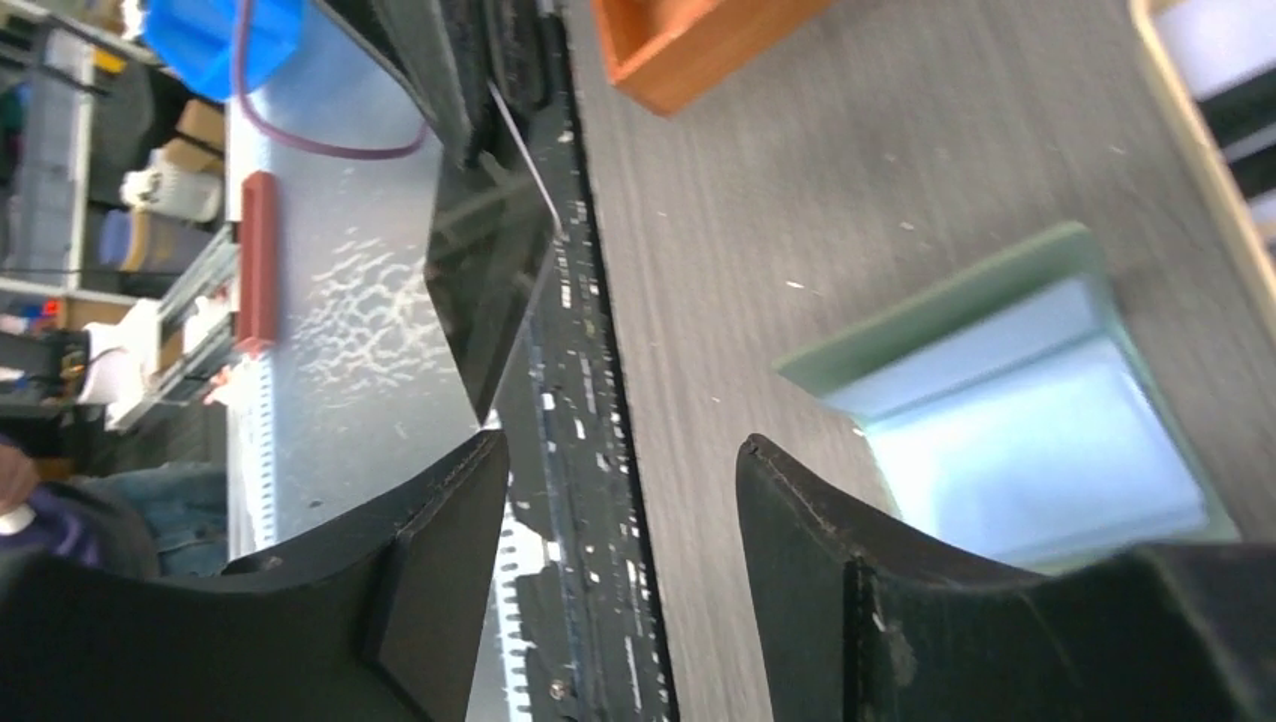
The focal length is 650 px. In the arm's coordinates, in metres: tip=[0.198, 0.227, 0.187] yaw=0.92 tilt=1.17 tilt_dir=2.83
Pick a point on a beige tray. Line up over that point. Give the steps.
Beige tray: at (1203, 154)
Going straight down, the gripper lands at: (867, 465)
Gap right in the picture: about 0.121 m
Gap up in the picture: about 0.090 m
Picture right, in the arm's axes = (cos(yaw), sin(yaw)) = (cos(0.92), sin(0.92)) = (0.606, 0.796)
Picture up, in the arm's axes = (-sin(yaw), cos(yaw)) = (-0.796, 0.606)
Move = gap right * picture right + gap up * picture up = 0.121 * (0.606, 0.796) + 0.090 * (-0.796, 0.606) = (0.002, 0.151) m
Goal = tip + move = (0.198, 0.227) + (0.002, 0.151) = (0.200, 0.378) m
Length of the move = sqrt(0.002^2 + 0.151^2) = 0.151 m
Lined up already (within 0.02 m)? 0.151 >= 0.02, so no
